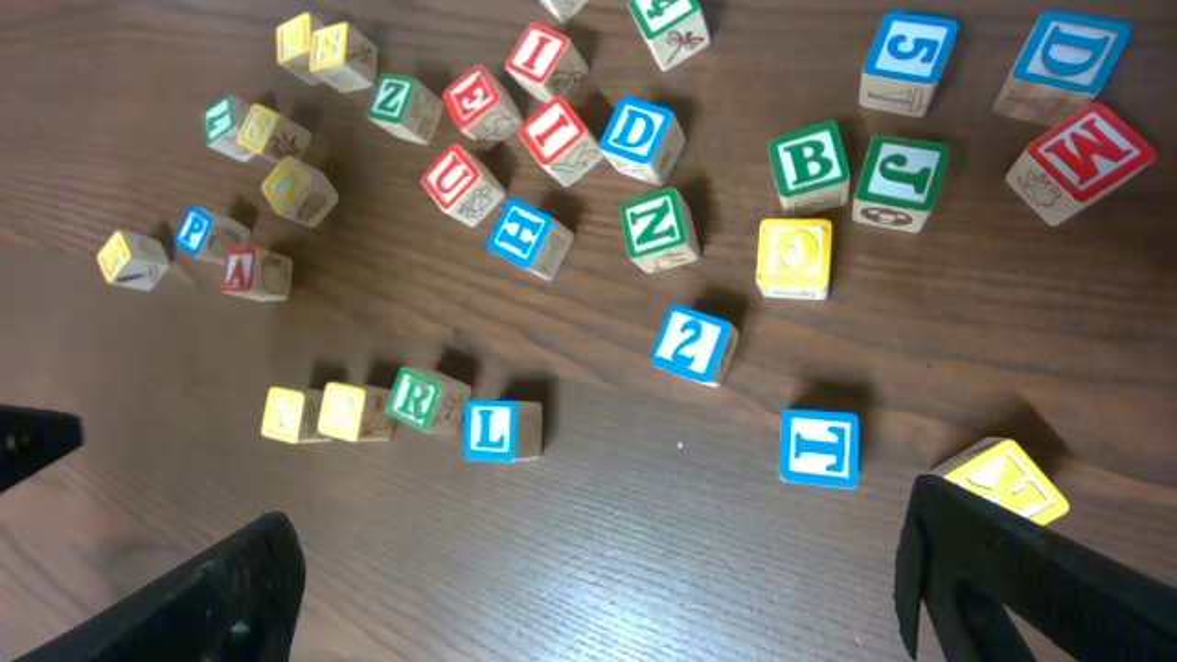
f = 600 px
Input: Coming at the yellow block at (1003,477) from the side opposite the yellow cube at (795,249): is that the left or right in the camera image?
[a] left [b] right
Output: b
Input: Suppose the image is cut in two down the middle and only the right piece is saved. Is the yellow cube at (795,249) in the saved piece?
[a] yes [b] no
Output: a
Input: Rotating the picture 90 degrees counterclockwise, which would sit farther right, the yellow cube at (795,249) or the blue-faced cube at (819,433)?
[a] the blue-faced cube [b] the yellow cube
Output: a
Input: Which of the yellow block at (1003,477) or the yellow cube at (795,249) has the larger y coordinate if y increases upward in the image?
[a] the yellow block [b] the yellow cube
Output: b
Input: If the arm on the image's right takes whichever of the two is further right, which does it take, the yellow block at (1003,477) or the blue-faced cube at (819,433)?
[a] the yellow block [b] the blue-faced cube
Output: a
